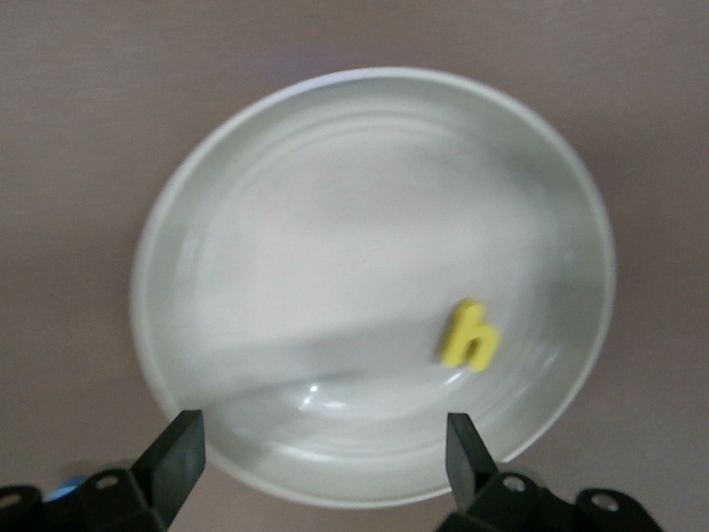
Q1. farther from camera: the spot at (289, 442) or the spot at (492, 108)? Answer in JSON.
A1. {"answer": "spot at (289, 442)"}

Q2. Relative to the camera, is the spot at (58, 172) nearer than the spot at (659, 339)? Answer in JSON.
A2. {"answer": true}

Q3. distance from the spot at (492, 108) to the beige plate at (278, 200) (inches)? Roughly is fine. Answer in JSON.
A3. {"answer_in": 4}

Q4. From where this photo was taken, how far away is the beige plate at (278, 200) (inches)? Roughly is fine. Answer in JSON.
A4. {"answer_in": 7}

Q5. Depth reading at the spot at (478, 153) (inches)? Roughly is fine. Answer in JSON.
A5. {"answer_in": 7}

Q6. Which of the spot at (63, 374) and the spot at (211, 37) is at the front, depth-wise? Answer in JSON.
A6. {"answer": "spot at (211, 37)"}

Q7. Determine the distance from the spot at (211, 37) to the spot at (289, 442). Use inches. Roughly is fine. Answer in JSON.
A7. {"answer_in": 7}

